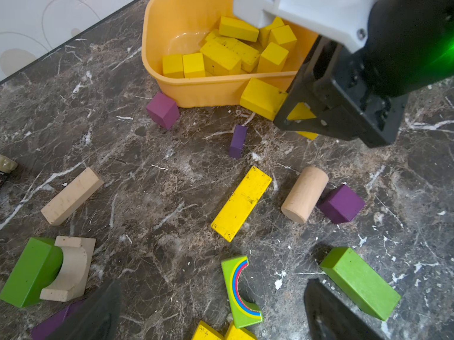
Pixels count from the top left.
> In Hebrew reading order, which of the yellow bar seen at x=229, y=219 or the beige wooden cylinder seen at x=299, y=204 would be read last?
the yellow bar
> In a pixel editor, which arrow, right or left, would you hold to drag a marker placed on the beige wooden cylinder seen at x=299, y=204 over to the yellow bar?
left
